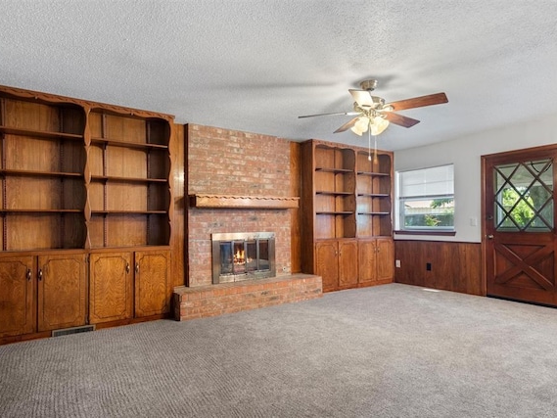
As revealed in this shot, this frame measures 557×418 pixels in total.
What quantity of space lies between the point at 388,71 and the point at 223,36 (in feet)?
4.89

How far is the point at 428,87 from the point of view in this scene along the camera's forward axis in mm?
3522

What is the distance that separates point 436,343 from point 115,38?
3.75m

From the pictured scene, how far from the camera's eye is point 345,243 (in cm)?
608

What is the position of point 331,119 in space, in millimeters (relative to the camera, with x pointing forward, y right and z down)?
(4659, 689, -1163)

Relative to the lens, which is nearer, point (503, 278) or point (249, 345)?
point (249, 345)

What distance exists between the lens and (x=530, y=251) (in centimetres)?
491

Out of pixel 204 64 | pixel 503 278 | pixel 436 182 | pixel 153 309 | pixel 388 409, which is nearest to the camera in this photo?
pixel 388 409

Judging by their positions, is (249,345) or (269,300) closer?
(249,345)

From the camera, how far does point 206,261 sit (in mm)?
4914

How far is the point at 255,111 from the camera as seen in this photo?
429cm

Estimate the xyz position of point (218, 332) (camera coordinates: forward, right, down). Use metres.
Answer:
(3.78, -0.63, 1.31)

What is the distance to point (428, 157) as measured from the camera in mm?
6257

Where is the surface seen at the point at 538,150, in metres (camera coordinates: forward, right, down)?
(4.82, 3.50, -0.79)

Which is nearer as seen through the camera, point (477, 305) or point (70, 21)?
point (70, 21)

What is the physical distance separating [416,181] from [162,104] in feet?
15.2

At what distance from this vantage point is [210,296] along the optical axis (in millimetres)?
4473

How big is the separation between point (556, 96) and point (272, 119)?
317cm

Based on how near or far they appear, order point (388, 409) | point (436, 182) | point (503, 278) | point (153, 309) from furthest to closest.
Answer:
point (436, 182) → point (503, 278) → point (153, 309) → point (388, 409)

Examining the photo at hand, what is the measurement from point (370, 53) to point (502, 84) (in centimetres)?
161

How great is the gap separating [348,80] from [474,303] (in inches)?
142

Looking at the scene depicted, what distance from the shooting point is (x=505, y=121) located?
485 centimetres

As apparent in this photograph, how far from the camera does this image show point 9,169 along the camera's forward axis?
3.57 m
